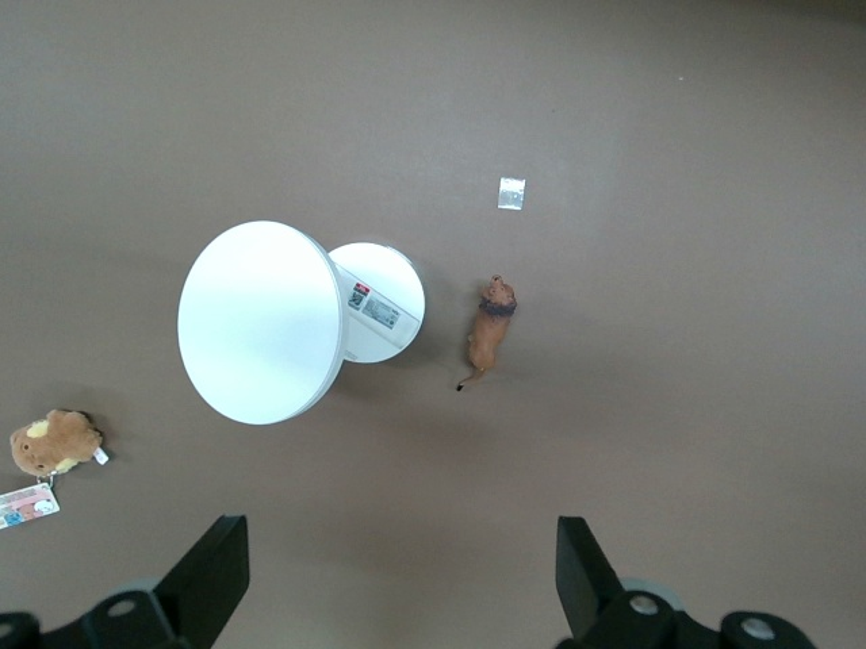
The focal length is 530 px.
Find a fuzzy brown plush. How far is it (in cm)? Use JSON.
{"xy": [61, 440], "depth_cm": 54.2}
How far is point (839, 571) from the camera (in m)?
0.586
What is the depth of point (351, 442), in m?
0.567
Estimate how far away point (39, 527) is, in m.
0.588
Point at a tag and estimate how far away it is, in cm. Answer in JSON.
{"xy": [29, 503], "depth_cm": 58.0}
